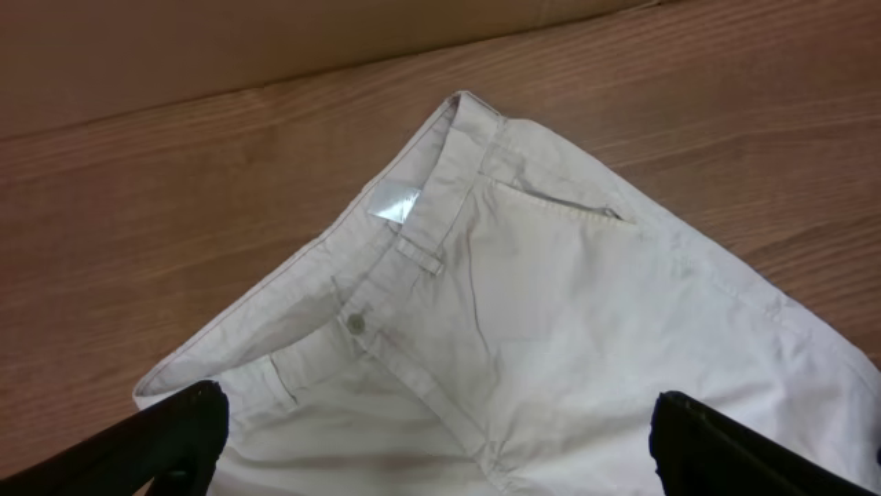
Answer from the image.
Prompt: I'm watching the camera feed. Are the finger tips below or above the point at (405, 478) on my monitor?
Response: The finger tips appear above the point at (405, 478) in the picture.

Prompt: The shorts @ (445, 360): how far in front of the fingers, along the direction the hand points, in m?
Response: 0.254 m along the approach axis.

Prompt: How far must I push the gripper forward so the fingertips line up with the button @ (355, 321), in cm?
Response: Approximately 27.6 cm.

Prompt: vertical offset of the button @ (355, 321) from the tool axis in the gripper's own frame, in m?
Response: You'd move 0.174 m down.

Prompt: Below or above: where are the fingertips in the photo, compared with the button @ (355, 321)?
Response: In the photo, the fingertips are below the button @ (355, 321).

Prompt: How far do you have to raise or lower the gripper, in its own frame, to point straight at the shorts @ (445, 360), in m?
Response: It's 0.201 m down.

